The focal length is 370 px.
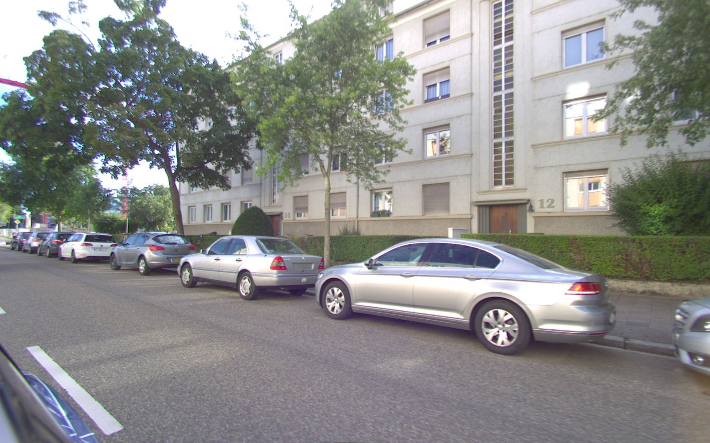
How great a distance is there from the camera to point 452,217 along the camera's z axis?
62.2 feet

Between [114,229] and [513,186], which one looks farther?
[114,229]

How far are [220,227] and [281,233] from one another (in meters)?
8.38

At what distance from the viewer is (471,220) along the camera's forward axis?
18271mm

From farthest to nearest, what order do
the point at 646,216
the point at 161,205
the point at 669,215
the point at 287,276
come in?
the point at 161,205 > the point at 646,216 > the point at 669,215 > the point at 287,276

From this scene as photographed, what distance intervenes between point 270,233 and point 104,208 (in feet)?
66.0

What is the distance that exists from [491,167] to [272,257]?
534 inches

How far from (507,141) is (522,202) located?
3.11 m

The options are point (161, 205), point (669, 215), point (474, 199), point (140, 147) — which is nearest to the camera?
point (669, 215)

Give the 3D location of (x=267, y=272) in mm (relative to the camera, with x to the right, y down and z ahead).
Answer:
(-1696, 1061, 7677)

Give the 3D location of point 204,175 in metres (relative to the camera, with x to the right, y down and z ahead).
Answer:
(-9.79, -2.95, 24.93)

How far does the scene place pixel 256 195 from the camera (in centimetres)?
3000

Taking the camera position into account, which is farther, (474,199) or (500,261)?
(474,199)

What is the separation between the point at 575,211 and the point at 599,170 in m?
1.85

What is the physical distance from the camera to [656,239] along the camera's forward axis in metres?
10.1

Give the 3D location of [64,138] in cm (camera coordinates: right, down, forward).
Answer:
(-1529, -423, 1975)

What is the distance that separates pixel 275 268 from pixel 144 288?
17.2ft

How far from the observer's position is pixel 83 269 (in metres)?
16.6

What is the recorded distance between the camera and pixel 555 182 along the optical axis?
52.3 feet

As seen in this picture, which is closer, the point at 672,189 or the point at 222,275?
the point at 222,275

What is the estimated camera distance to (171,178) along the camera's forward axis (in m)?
21.4

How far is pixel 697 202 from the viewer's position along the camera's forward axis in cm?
903

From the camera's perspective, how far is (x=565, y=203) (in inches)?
621
